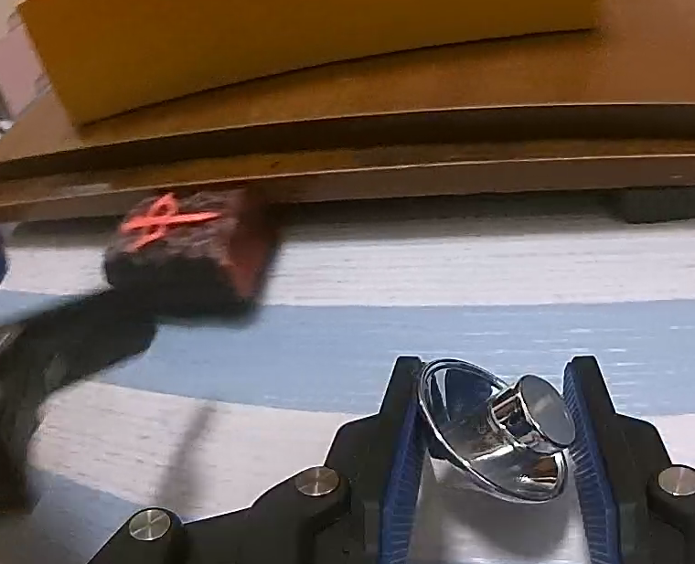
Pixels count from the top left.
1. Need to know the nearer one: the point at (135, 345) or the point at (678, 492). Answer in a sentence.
Of the point at (135, 345) and the point at (678, 492), the camera is closer to the point at (678, 492).
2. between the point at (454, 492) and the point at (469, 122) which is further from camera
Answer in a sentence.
Between the point at (454, 492) and the point at (469, 122), the more distant from the lens is the point at (469, 122).
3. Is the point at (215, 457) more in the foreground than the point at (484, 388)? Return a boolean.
false
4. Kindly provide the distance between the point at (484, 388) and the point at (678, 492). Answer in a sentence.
The distance separating the point at (484, 388) and the point at (678, 492) is roughly 5 cm.
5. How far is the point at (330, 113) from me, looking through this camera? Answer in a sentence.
The depth of the point at (330, 113) is 18 cm.
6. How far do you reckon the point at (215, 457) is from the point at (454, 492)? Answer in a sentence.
Measured point to point, the point at (215, 457) and the point at (454, 492) are 7 cm apart.
